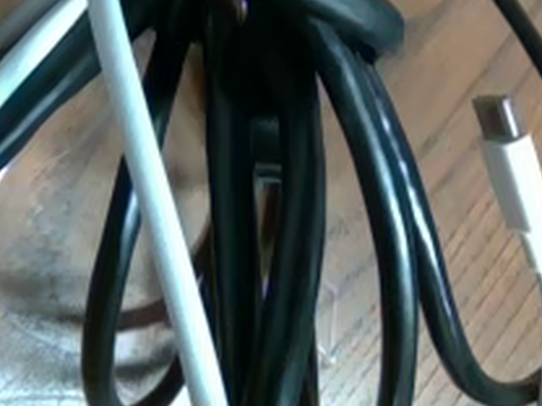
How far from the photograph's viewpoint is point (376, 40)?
0.099m

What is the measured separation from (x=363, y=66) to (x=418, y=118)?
0.400 ft

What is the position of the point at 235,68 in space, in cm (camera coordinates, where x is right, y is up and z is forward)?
(-0.4, 1.6, 10.3)

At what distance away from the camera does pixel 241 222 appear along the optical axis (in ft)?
0.321

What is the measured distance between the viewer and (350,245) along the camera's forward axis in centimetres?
21.1

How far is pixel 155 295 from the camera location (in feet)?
0.606

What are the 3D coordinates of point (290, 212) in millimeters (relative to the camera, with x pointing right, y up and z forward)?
(2, -1, 97)

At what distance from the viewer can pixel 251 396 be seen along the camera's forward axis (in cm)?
8.8

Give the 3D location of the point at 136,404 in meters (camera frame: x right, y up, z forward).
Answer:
(-0.029, -0.044, 0.181)

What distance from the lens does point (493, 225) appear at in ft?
0.774

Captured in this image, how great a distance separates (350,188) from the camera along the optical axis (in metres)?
0.210

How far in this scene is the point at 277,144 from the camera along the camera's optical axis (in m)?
0.102

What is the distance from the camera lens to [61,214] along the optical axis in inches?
6.77
